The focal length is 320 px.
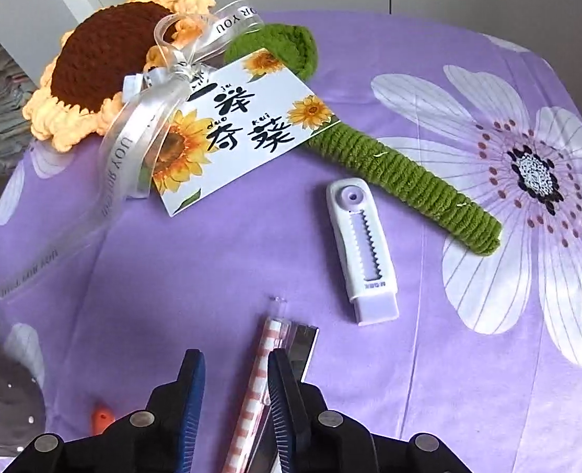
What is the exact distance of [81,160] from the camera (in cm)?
23.0

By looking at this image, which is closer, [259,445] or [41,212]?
[259,445]

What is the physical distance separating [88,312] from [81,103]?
0.557 feet

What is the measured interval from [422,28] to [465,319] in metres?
0.29

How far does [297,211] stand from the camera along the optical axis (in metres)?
0.18

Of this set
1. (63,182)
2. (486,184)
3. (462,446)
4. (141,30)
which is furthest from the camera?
(63,182)

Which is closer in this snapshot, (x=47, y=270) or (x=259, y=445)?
(x=259, y=445)

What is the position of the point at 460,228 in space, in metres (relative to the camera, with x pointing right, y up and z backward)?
(0.089, 0.006, -0.153)

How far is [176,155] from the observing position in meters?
0.18

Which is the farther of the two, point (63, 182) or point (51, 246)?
point (63, 182)

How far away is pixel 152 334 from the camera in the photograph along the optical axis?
0.515ft

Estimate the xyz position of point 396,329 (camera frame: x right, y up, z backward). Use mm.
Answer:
(53, -43, -148)

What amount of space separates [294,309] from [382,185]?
0.269 feet

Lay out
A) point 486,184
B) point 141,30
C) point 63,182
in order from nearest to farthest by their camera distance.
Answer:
point 486,184
point 141,30
point 63,182

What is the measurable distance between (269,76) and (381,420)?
20.3cm

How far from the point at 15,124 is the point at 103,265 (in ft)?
3.57

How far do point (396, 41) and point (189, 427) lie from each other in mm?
325

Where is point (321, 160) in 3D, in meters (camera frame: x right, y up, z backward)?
(0.019, 0.047, -0.196)

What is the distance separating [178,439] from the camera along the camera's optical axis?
0.211 feet

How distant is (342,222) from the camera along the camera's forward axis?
6.30 inches

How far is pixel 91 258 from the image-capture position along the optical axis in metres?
0.18

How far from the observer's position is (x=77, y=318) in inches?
6.48

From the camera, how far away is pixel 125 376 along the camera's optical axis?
5.77 inches
